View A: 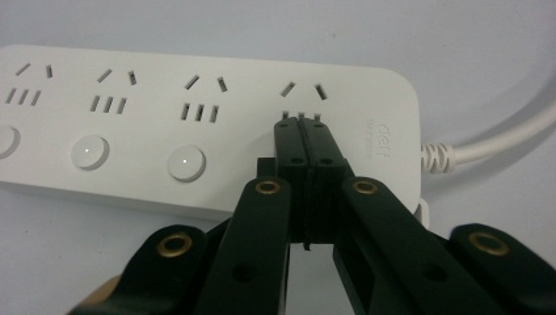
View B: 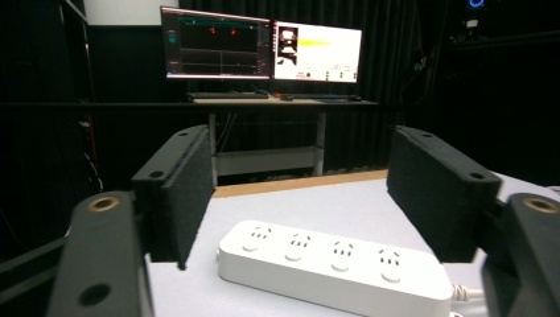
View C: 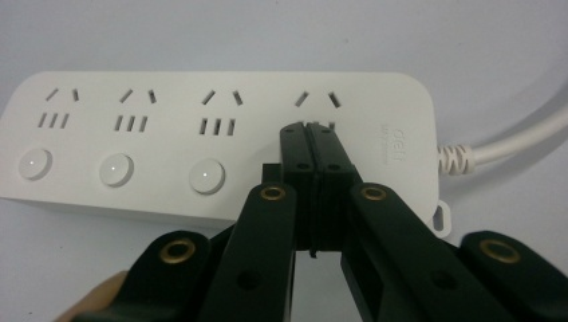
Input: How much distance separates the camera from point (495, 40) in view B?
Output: About 115.2 cm.
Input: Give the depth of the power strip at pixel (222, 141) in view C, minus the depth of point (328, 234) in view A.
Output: 4.0 cm.
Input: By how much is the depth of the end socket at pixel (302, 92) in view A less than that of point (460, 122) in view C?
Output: 2.3 cm.
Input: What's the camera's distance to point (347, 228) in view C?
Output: About 8.0 cm.
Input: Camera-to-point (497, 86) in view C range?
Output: About 14.6 cm.
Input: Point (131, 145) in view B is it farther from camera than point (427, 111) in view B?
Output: Yes.
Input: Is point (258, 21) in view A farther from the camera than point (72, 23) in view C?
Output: No.
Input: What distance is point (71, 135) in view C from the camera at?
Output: About 13.7 cm.
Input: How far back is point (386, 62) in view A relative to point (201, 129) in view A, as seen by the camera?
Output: About 3.9 cm.
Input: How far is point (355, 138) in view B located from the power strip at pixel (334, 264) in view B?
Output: About 252.4 cm.
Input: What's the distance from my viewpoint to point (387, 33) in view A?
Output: About 16.3 cm.
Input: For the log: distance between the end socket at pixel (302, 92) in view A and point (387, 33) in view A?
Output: About 8.1 cm.
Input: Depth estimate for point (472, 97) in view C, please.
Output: About 14.6 cm.
